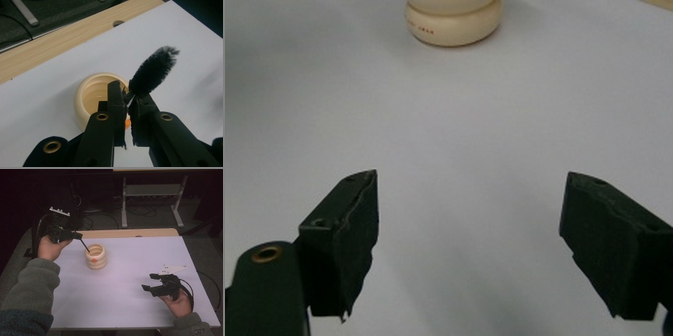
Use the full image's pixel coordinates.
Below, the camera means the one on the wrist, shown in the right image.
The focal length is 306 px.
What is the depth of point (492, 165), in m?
0.219
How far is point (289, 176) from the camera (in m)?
0.232
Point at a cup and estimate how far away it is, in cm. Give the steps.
Pixel: (452, 21)
Edge pixels: (407, 24), (500, 24)
Size in the image = 500 - 407 = 93 px
True size ~ 9.3 cm
Depth = focal length * true size / size in the image = 306 * 9.3 / 93 = 30.6 cm
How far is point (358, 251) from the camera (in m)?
0.080
